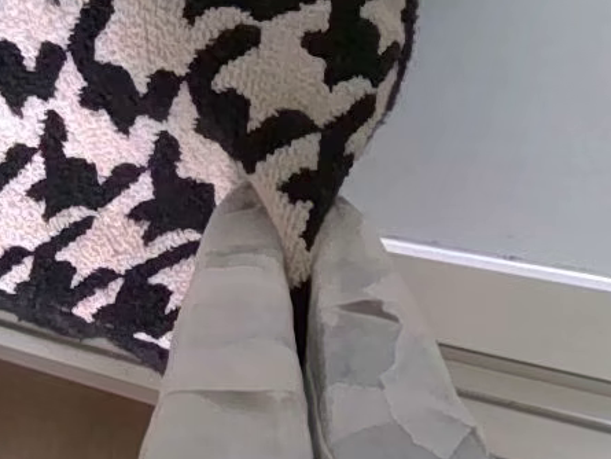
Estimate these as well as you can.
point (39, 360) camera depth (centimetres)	79.7
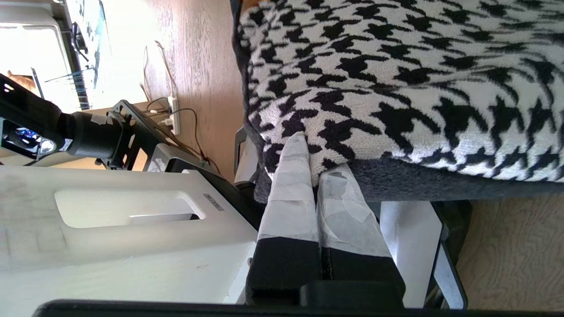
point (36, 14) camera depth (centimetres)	258.5
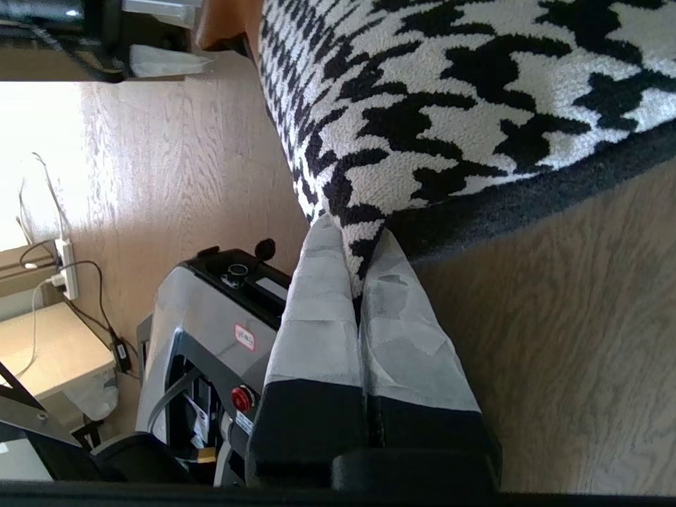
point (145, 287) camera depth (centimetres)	116.7
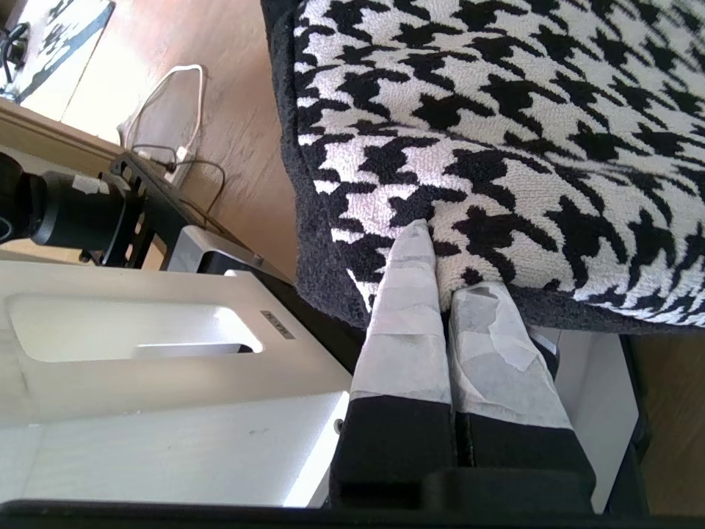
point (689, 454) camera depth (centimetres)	59.7
